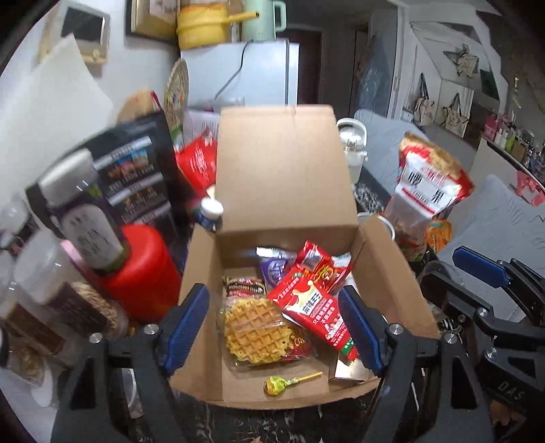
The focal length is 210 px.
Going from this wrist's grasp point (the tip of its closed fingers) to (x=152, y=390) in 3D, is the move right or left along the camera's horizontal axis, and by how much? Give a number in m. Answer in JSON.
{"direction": "left", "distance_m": 0.037}

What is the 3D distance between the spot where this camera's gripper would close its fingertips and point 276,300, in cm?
12.5

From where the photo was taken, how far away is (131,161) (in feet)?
0.722

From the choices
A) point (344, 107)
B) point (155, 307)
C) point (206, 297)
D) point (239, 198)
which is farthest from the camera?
point (344, 107)

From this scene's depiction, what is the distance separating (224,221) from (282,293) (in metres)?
0.140

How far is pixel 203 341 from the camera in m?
0.190

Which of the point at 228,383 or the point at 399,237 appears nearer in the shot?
the point at 228,383

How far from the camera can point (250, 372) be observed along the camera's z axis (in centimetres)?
23.8

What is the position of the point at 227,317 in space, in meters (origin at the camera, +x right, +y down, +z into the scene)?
(-0.057, 0.113, 0.250)

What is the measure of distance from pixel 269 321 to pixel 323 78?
3839mm

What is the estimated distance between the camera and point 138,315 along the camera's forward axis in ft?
0.673

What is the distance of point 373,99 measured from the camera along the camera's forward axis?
1.577 meters

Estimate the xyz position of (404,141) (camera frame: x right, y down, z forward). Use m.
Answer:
(0.261, -0.174, 0.324)

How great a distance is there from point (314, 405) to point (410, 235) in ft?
1.104

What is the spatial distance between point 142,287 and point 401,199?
0.434 metres

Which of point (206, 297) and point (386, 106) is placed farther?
point (386, 106)

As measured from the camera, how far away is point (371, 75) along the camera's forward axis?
1.454 metres

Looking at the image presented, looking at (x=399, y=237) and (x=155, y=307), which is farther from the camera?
(x=399, y=237)

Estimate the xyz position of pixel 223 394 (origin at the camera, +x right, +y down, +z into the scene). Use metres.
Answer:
(-0.064, 0.218, 0.211)

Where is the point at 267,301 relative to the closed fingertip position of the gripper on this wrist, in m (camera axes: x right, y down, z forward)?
(-0.005, 0.053, 0.120)

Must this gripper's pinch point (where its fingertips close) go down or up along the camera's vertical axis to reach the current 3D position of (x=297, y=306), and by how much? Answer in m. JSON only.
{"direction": "down", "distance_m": 0.057}

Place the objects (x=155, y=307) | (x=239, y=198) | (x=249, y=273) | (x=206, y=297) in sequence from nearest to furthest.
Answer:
(x=206, y=297)
(x=155, y=307)
(x=239, y=198)
(x=249, y=273)

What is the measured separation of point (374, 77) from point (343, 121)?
1.693m

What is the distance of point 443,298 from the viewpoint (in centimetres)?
8.8

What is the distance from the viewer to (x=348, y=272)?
0.899ft

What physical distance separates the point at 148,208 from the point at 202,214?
0.083 metres

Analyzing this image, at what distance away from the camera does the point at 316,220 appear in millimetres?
325
